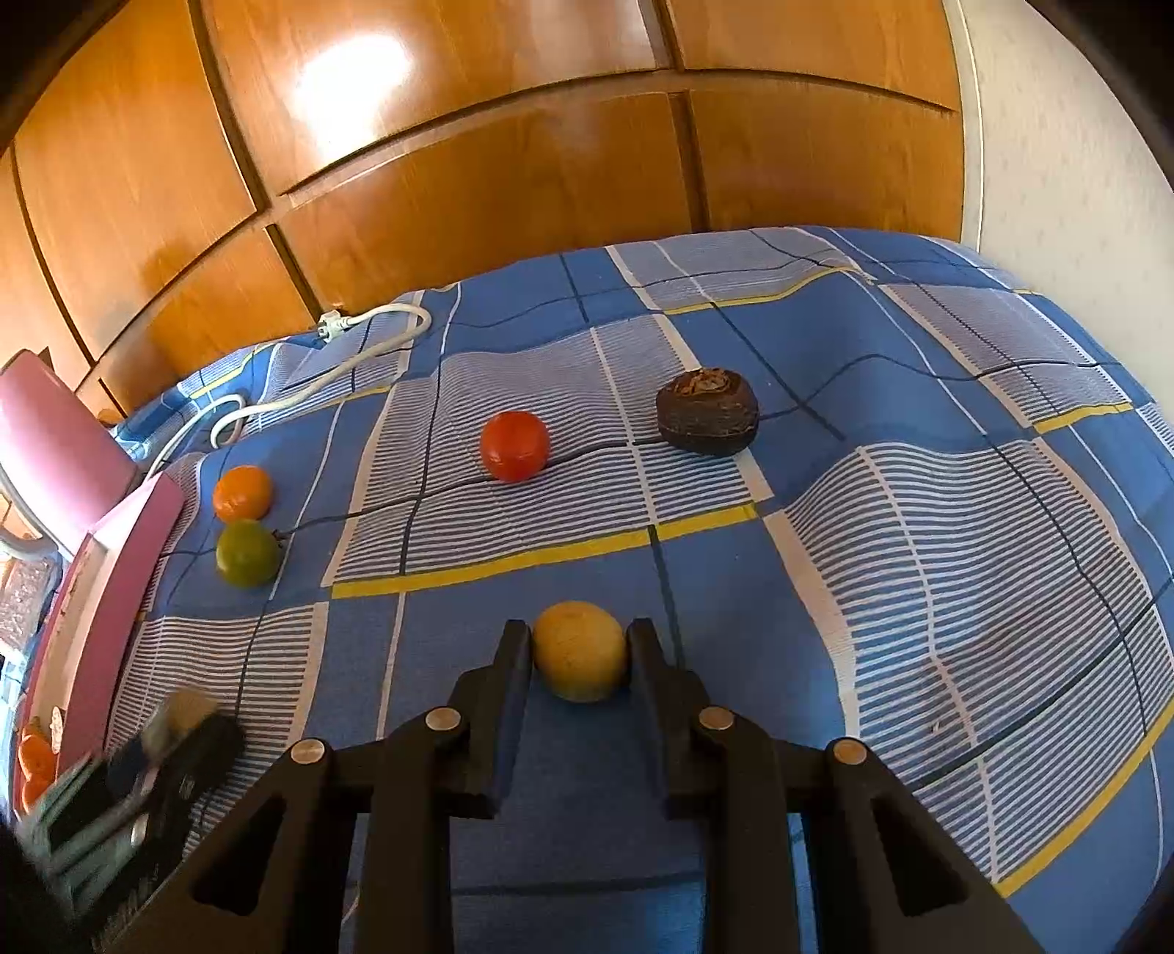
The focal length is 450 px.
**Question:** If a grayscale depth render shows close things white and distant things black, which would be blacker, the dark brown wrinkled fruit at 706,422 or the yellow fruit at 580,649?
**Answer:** the dark brown wrinkled fruit

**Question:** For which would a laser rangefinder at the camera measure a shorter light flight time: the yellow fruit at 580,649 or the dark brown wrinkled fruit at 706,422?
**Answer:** the yellow fruit

